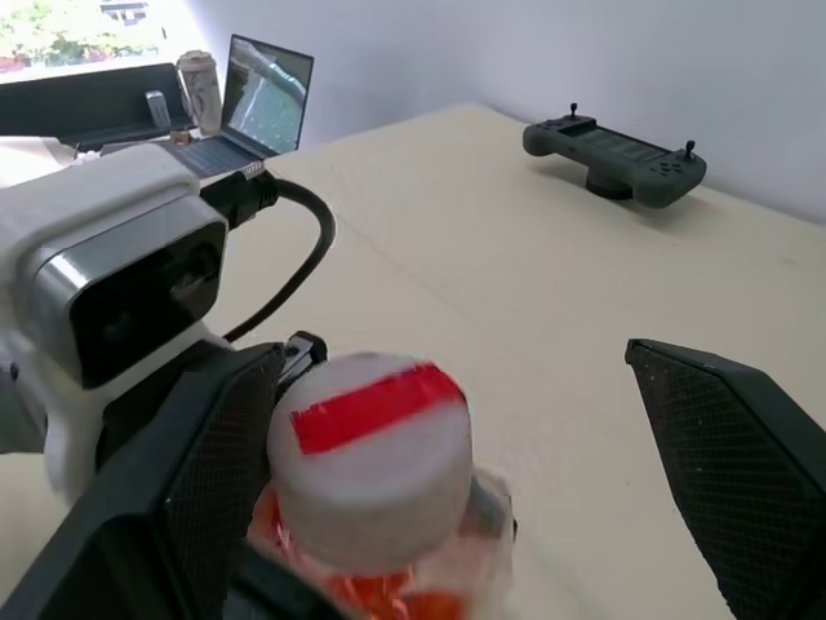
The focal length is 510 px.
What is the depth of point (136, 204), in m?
0.12
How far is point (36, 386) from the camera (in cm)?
13.1
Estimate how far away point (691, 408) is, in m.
0.08
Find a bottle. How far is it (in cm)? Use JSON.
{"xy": [377, 506], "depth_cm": 9.2}
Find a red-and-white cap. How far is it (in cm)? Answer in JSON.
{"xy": [371, 452], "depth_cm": 9.8}
